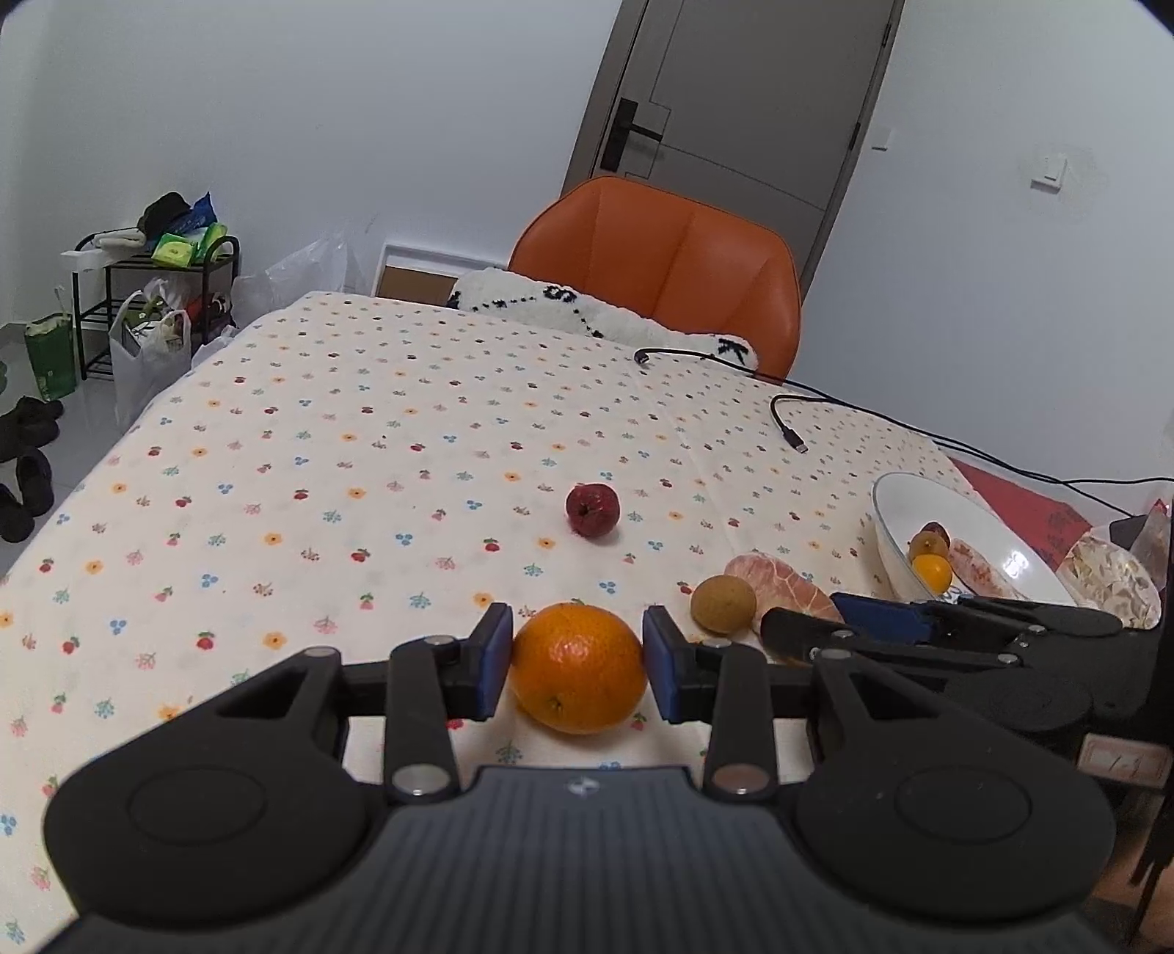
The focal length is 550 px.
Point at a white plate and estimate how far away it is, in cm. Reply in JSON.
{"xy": [907, 501], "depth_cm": 32.9}
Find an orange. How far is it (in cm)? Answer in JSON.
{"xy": [577, 671], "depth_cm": 14.2}
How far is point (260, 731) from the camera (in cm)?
6.2
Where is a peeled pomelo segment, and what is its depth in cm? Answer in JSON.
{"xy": [776, 584], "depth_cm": 22.5}
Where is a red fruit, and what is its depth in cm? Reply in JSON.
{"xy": [593, 505], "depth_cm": 24.3}
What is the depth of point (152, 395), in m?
1.154
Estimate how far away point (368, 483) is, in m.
0.238
